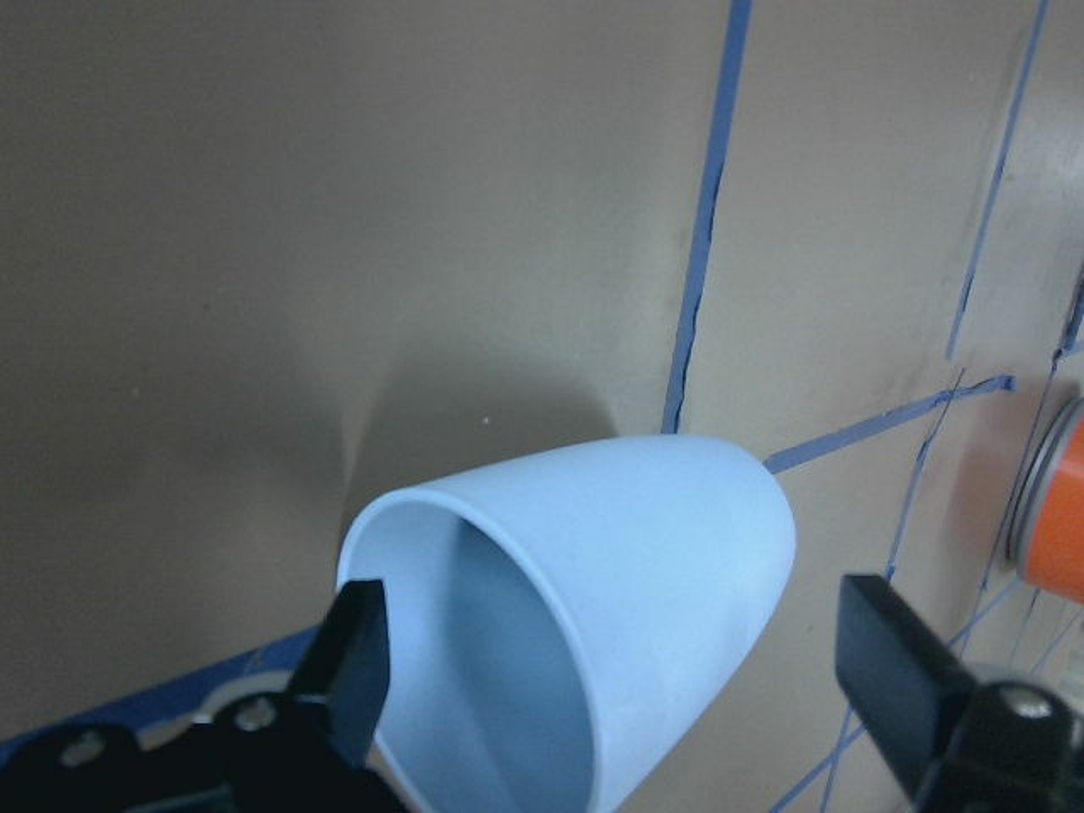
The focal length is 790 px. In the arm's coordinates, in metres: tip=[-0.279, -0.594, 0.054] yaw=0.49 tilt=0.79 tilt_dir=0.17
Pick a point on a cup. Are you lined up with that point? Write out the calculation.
Cup: at (581, 591)
Going straight down, the gripper lands at: (612, 596)
Error right in the picture ≈ -0.015 m
Error up in the picture ≈ 0.012 m
Picture right, in the arm's axes = (cos(yaw), sin(yaw)) = (cos(0.49), sin(0.49)) = (0.882, 0.471)
Picture up, in the arm's axes = (-sin(yaw), cos(yaw)) = (-0.471, 0.882)
Move = error right · picture right + error up · picture up = -0.015 · (0.882, 0.471) + 0.012 · (-0.471, 0.882) = (-0.019, 0.004) m
Target = tip + move = (-0.279, -0.594) + (-0.019, 0.004) = (-0.298, -0.590) m
Distance to move = √((-0.019)² + 0.004²) = 0.019 m
Lined up (within 0.02 m)? 0.019 < 0.02, so yes
